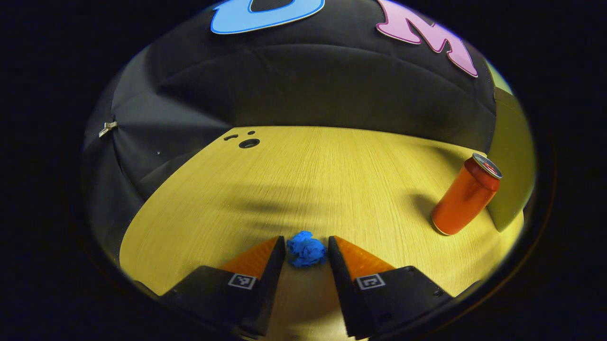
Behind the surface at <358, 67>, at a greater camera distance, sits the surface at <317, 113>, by 14 centimetres.
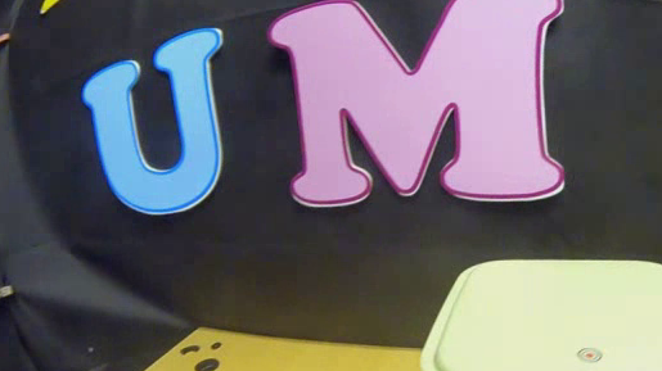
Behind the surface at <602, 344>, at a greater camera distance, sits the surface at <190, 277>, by 57 centimetres.
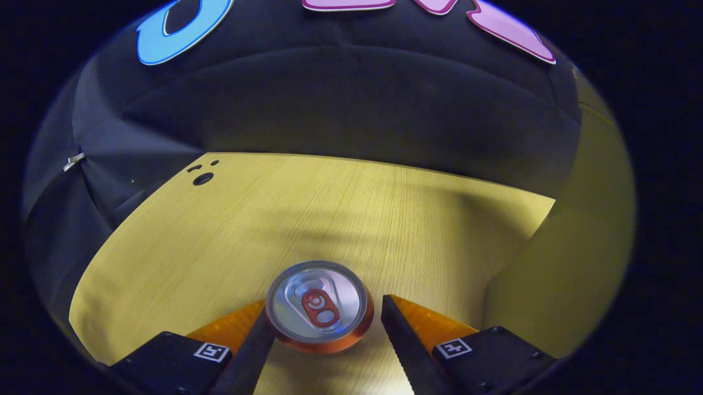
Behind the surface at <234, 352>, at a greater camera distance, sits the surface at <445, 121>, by 22 centimetres.
